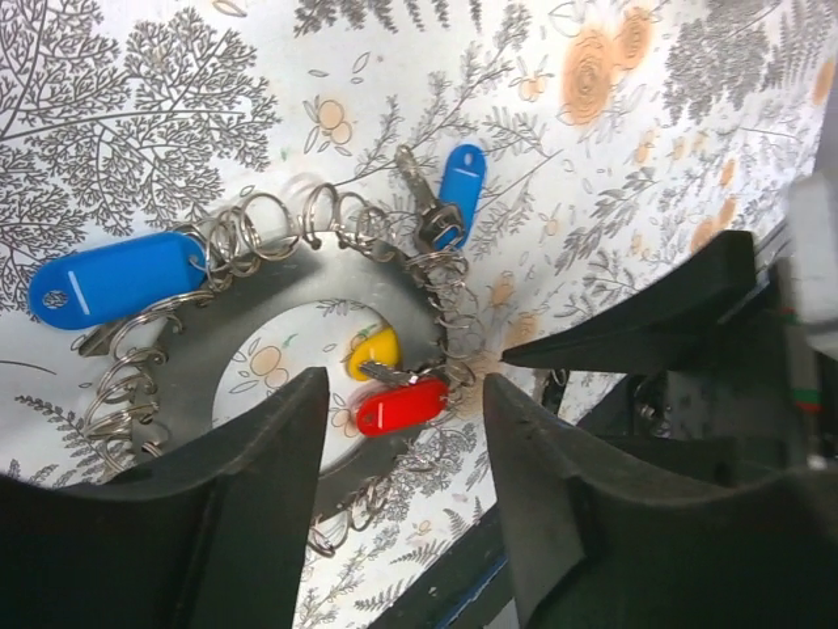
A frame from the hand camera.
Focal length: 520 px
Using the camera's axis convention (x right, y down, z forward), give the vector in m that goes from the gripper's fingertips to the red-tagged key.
(-0.004, 0.024, 0.089)
